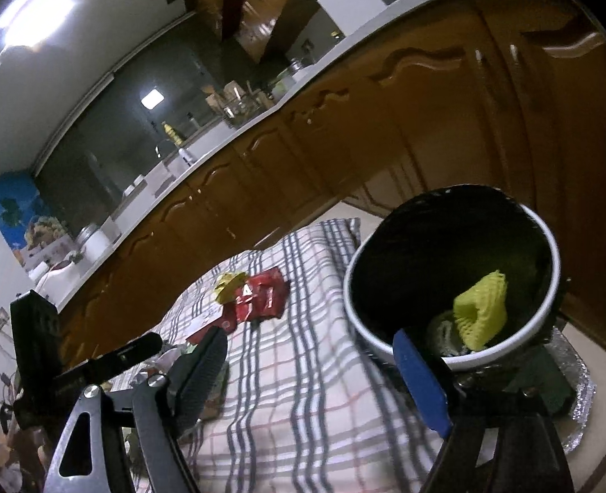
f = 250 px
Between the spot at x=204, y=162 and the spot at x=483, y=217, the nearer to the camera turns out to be the spot at x=483, y=217.
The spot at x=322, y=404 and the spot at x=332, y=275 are 15.1 centimetres apart.
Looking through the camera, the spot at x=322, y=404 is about 17.5 centimetres away.
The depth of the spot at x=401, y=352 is 9.6 centimetres.
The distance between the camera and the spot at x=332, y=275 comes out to 29.2 centimetres.
